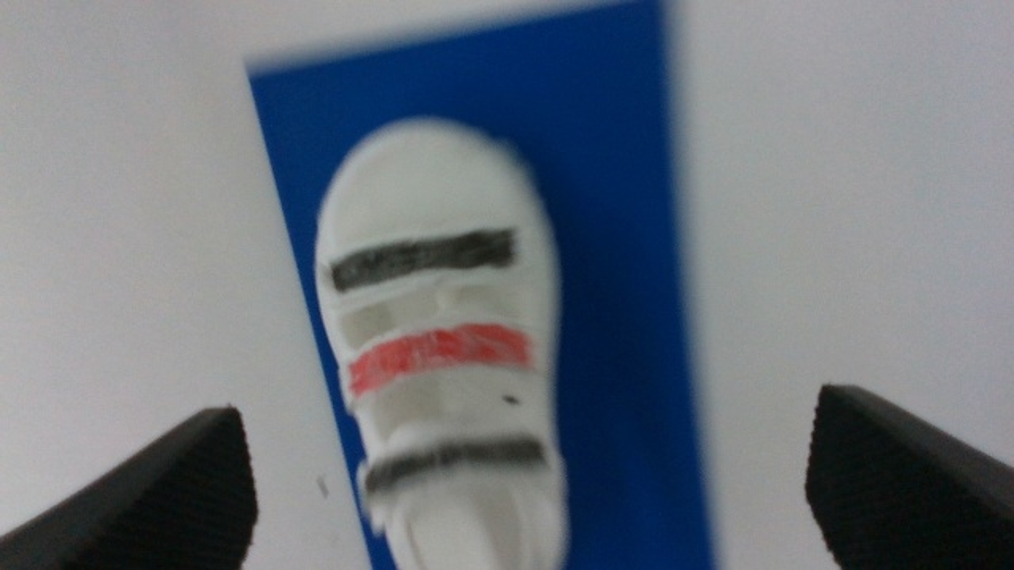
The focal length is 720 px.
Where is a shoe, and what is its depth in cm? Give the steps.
Location: (436, 317)
Edges: (333, 348), (557, 342)
Size in pixels = √((557 - 333)² + (348 - 342)²) = 224 px
Actual size ≈ 6.4 cm
Depth = focal length · actual size / size in pixels = 720 · 6.4 / 224 = 20.6 cm
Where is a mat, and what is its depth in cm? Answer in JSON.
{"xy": [636, 238], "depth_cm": 21.2}
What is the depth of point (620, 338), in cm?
21.8
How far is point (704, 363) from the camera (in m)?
0.22
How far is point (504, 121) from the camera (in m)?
0.20
